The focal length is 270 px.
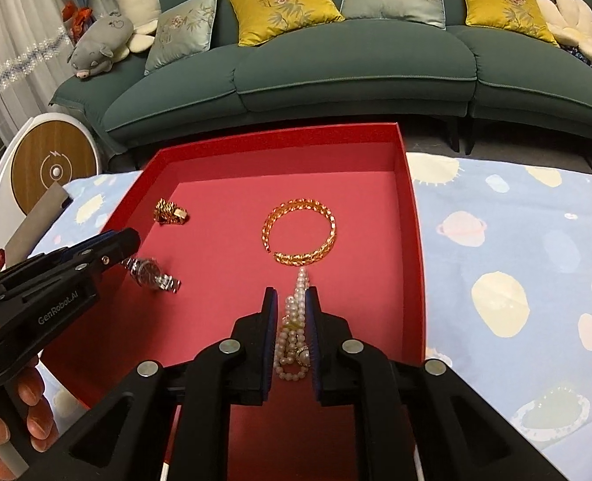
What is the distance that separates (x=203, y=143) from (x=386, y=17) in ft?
3.17

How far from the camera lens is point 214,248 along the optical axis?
21.5 centimetres

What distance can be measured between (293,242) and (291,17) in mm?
993

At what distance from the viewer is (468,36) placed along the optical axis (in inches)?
20.43

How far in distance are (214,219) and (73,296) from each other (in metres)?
0.16

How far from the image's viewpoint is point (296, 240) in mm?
201

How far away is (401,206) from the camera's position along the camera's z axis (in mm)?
184

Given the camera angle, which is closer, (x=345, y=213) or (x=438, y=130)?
(x=345, y=213)

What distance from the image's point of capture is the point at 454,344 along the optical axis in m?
0.13

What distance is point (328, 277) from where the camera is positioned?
0.582 feet

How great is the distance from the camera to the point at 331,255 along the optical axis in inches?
7.36

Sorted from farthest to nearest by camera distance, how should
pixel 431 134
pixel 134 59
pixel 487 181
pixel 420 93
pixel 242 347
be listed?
pixel 134 59, pixel 431 134, pixel 420 93, pixel 487 181, pixel 242 347

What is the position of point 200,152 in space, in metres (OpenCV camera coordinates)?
(-0.095, -0.087, 0.246)

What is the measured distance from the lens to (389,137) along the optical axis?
7.74 inches

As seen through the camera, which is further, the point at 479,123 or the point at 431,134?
the point at 431,134

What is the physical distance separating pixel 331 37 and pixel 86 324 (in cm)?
86.5

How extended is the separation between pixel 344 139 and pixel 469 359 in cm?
18.6

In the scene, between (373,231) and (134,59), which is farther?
(134,59)

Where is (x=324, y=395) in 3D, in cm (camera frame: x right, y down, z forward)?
(0.8, 4.4, 6.7)

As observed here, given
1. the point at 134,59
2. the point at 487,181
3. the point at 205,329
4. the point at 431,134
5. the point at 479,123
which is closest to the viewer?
the point at 205,329

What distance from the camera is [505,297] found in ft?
0.44

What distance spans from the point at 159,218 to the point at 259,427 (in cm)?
20.7

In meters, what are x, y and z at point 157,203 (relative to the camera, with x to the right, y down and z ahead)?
(-0.132, -0.034, 0.232)
